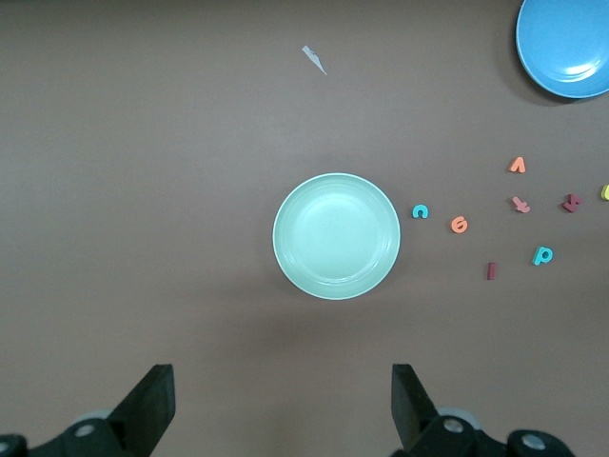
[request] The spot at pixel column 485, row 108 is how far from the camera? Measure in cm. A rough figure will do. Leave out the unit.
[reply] 58
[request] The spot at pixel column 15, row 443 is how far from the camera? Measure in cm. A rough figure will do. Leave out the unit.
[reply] 10
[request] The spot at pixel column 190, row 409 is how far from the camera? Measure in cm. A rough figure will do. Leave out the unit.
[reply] 62
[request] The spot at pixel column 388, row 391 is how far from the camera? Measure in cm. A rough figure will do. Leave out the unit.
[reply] 62
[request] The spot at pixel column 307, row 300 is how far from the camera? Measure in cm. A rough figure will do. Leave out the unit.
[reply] 61
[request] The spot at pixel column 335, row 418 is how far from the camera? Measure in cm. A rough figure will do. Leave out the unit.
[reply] 63
